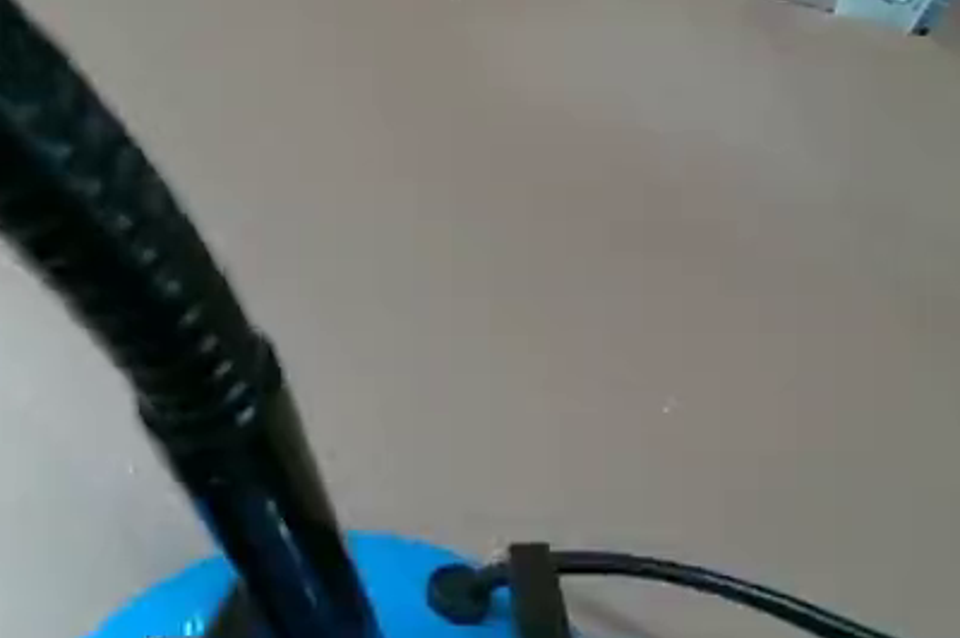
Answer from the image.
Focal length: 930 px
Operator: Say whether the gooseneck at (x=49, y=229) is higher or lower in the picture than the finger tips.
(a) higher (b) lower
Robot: (a) higher
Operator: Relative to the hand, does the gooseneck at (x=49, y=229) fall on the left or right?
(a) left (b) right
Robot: (a) left
